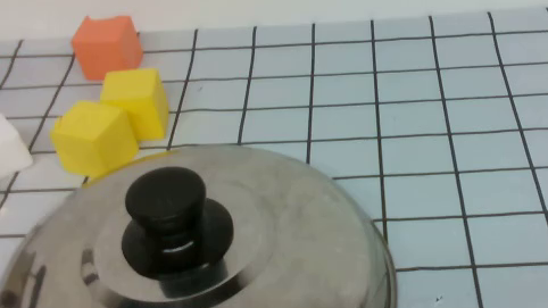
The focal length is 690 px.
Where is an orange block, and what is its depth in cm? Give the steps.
Pixel: (107, 44)
Opposite edges: (76, 54), (136, 34)
Apparent span = sqrt((136 - 76)**2 + (54 - 34)**2) = 63 px
True span ~ 5.1 cm
Distance = focal length * true span / apparent span = 690 * 5.1 / 63 = 55.9 cm
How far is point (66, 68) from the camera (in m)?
0.589
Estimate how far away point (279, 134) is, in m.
0.512
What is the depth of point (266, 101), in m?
0.540
